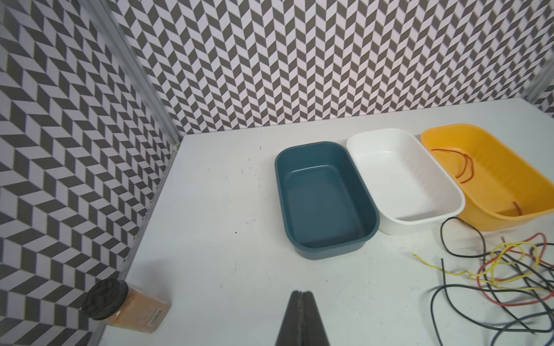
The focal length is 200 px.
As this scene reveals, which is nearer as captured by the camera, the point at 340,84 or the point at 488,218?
the point at 488,218

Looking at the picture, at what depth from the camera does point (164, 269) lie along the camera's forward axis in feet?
1.239

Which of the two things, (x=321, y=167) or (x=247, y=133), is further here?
(x=247, y=133)

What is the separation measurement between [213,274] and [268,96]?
476 millimetres

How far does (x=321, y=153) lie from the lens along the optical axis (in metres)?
0.476

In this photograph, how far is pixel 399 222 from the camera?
312mm

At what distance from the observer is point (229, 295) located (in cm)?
32.9

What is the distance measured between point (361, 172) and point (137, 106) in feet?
1.959

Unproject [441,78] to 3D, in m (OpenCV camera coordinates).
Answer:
(0.518, -0.277, 0.598)

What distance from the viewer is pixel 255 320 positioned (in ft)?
0.984

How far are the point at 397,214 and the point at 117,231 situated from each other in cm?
58.8

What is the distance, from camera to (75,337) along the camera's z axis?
1.116ft

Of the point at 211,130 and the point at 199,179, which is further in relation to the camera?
the point at 211,130

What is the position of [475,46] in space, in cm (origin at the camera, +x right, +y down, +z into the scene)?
(56.9, -34.3, 54.4)

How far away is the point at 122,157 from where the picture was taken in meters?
0.501

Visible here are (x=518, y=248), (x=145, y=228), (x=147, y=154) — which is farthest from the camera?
(x=147, y=154)

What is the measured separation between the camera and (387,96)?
24.76 inches

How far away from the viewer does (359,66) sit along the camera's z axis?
0.572 metres

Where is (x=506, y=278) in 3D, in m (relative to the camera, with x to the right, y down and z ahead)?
(0.375, 0.160, 0.281)

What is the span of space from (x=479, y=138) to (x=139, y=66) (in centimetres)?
85.4

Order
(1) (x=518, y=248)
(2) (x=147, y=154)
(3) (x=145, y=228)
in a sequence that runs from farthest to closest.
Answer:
1. (2) (x=147, y=154)
2. (3) (x=145, y=228)
3. (1) (x=518, y=248)

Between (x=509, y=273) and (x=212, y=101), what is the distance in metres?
0.755

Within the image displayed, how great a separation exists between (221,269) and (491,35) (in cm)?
89.0
